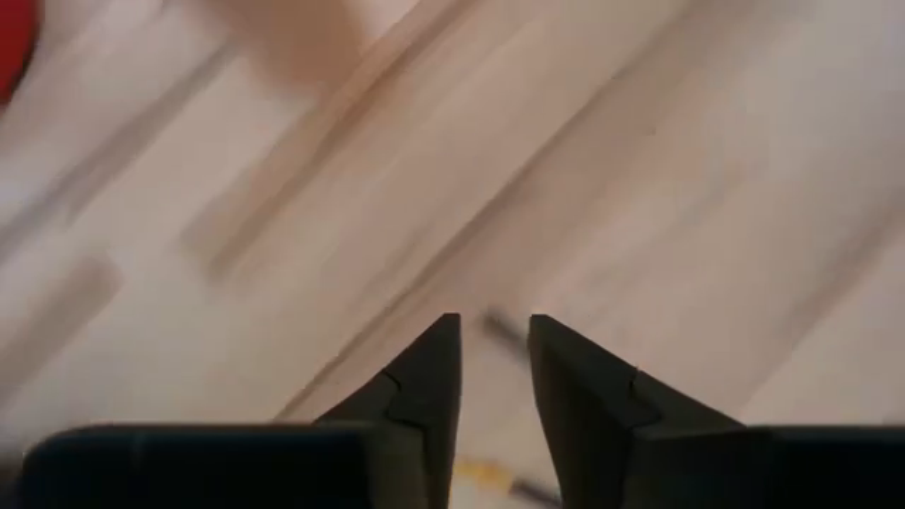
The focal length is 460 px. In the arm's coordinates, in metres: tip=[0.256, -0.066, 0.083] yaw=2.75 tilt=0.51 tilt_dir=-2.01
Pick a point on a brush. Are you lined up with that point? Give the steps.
Brush: pixel (485, 472)
Spot straight below the gripper: (475, 336)
Offset right in the picture ≈ 0.004 m
Offset up in the picture ≈ -0.058 m
Picture right, in the arm's axes = (cos(yaw), sin(yaw)) = (cos(2.75), sin(2.75)) = (-0.924, 0.382)
Picture up, in the arm's axes = (-sin(yaw), cos(yaw)) = (-0.382, -0.924)
Move = offset right × picture right + offset up × picture up = 0.004 × (-0.924, 0.382) + (-0.058) × (-0.382, -0.924) = (0.018, 0.055) m
Target = tip + move = (0.256, -0.066) + (0.018, 0.055) = (0.274, -0.011) m
Distance to move = √(0.018² + 0.055²) = 0.058 m
Lined up (within 0.02 m)? 0.058 ≥ 0.02, so no
